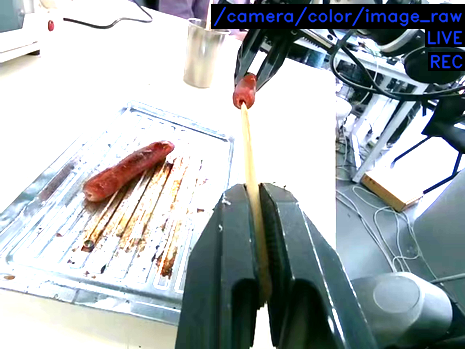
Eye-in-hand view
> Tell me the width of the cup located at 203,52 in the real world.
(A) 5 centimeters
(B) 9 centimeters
A
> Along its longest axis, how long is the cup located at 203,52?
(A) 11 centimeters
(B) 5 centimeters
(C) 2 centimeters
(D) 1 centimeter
A
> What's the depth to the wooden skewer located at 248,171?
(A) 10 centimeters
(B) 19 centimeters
A
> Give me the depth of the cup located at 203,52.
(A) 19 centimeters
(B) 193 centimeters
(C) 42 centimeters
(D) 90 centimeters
C
